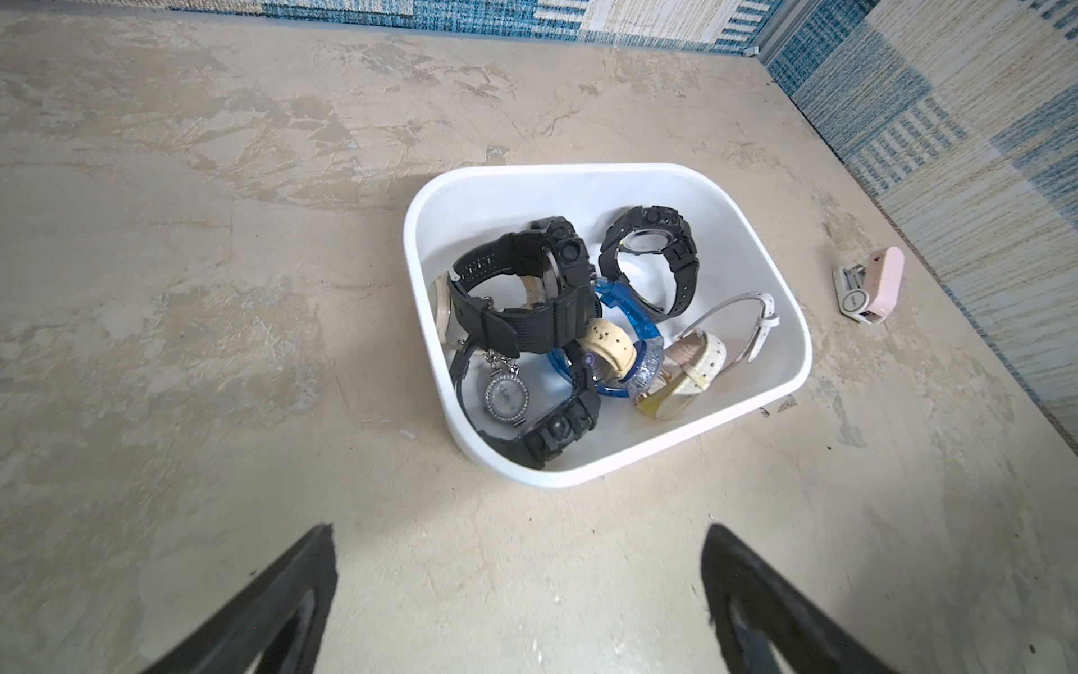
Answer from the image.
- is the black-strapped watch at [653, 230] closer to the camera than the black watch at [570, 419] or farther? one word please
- Farther
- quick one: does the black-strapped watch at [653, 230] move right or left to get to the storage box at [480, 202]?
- Left
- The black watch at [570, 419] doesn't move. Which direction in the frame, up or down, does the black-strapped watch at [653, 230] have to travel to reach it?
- Down
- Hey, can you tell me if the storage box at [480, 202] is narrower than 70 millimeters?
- No
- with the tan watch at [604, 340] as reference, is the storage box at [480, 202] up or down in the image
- Up
